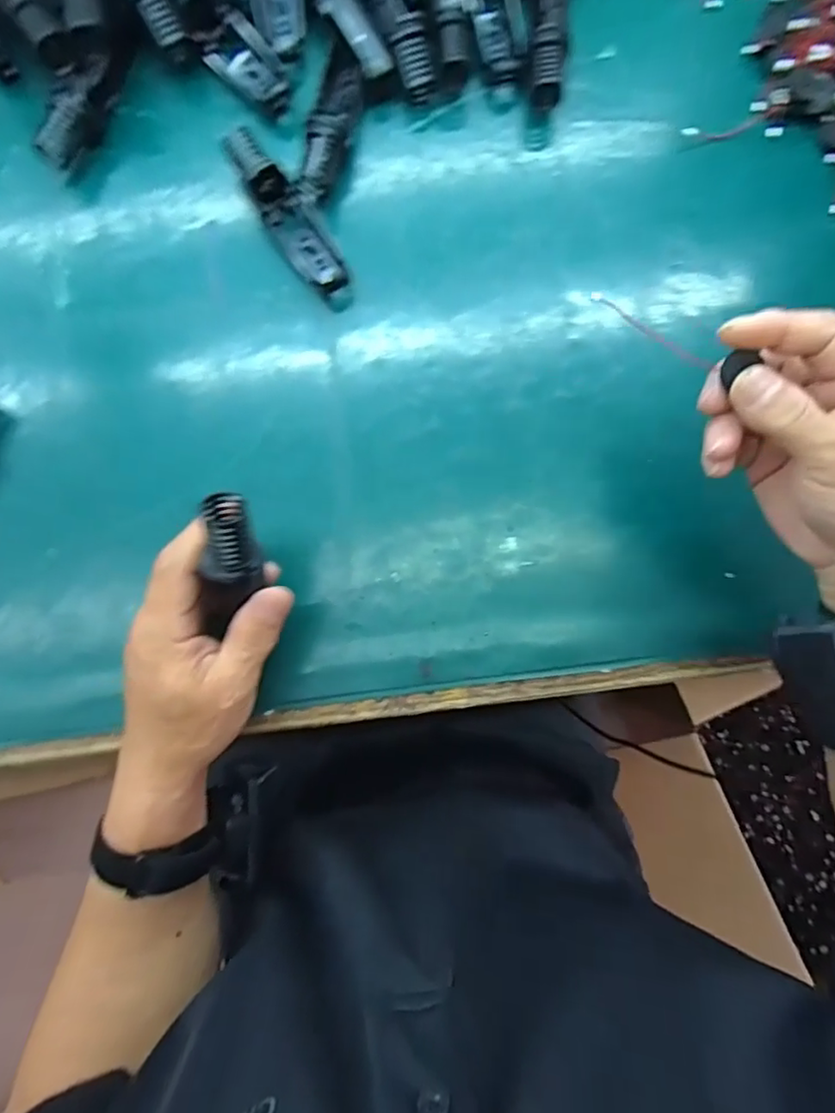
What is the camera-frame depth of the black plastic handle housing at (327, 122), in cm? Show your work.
Edges: (352, 53), (309, 202)
Real size parallel to the image plane ≈ 10.5 cm
Size in the image = √((352 - 309)² + (202 - 53)²) = 155 px
Focal length ≈ 580 px
Depth = focal length × real size / size in the image = 580 × 10.5 / 155 = 39.3 cm
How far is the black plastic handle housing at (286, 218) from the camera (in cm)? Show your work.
Edges: (234, 131), (341, 308)
Real size parallel to the image plane ≈ 13.9 cm
Size in the image = √((341 - 234)² + (308 - 131)²) = 207 px
Depth = focal length × real size / size in the image = 580 × 13.9 / 207 = 38.9 cm
